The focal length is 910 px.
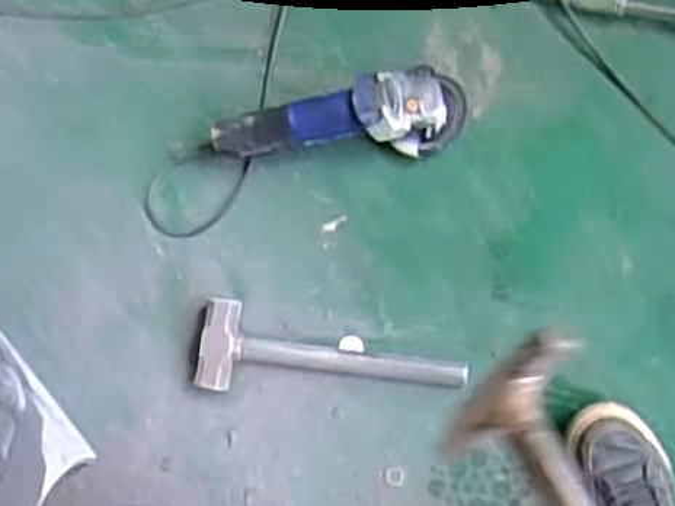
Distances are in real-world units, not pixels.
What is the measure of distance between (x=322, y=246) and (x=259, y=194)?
101 millimetres

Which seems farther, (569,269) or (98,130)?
(98,130)

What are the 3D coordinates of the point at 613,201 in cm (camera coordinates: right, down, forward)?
(31.5, -5.9, 104.1)

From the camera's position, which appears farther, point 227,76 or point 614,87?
point 227,76

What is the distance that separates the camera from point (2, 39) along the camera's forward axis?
118.9cm

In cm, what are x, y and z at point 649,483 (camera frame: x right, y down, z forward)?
(33.6, 24.8, 98.0)

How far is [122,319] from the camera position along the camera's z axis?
1148 mm

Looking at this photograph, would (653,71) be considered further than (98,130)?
No

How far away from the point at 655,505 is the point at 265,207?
0.555 m

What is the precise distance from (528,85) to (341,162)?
0.775ft

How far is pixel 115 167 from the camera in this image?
3.800ft

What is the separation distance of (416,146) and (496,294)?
199mm

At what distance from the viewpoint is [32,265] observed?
1.169 meters

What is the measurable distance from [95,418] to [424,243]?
462mm

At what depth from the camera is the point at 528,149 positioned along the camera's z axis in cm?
106.1

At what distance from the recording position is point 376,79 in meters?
0.997

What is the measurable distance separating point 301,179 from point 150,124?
8.20 inches

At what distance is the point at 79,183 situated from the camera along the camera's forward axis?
1169 millimetres

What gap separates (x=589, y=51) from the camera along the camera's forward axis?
1.038 metres

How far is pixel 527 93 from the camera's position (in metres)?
1.055

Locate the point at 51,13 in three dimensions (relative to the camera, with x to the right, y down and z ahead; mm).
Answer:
(-371, -310, 1188)
